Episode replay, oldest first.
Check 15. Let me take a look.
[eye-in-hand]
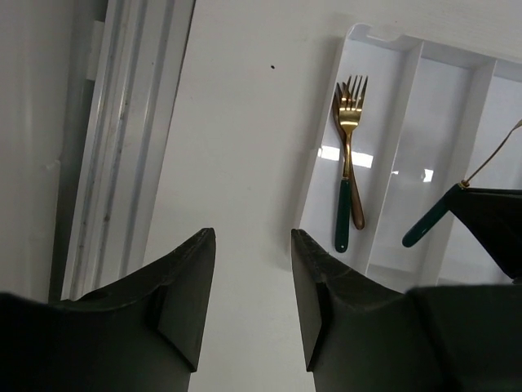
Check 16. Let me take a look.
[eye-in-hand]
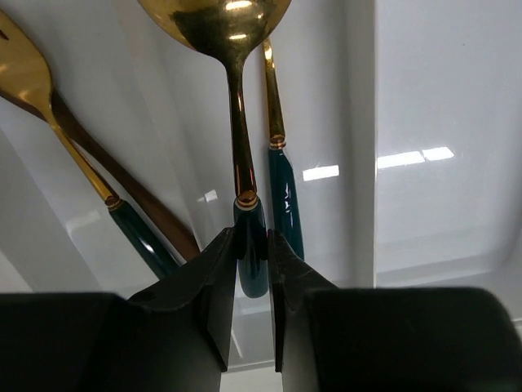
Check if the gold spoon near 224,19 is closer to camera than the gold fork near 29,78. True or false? true
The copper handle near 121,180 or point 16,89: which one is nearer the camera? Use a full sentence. Of the copper handle near 121,180 and point 16,89, the lower depth value goes to point 16,89.
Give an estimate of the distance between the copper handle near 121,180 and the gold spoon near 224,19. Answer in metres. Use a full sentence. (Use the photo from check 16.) distance from the copper handle near 121,180 to the gold spoon near 224,19 is roughly 0.091 m
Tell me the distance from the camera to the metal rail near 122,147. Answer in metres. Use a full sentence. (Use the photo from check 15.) The metal rail near 122,147 has a depth from the camera of 0.371 m.
